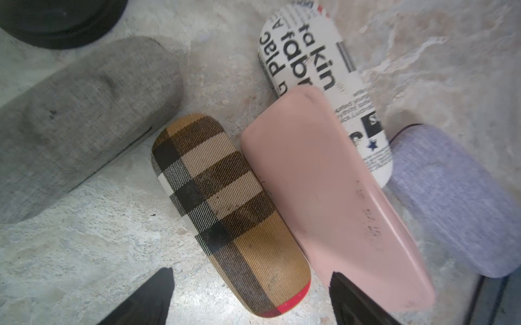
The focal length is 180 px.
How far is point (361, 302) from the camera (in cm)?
7.0
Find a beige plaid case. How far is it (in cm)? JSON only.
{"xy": [231, 213], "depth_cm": 12.7}
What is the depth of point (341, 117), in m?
0.14
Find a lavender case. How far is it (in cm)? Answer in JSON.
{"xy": [456, 202], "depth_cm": 15.9}
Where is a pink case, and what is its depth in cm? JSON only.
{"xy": [332, 202], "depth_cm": 12.4}
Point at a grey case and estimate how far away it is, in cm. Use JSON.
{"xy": [79, 124], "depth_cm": 11.8}
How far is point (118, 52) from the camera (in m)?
0.12
